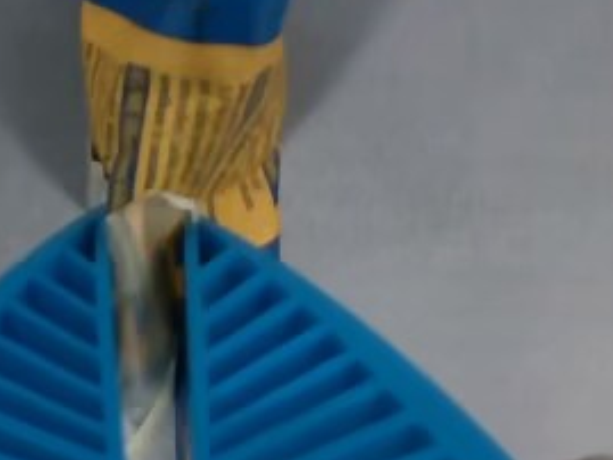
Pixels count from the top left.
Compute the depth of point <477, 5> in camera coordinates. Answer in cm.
Roughly 21 cm
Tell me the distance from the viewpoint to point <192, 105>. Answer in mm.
Roughly 173 mm
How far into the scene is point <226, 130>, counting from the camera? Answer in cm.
Roughly 18 cm
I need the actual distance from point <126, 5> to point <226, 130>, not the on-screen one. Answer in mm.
Roughly 21 mm
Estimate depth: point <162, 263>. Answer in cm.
Roughly 17 cm
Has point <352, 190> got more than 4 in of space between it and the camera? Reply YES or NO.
YES
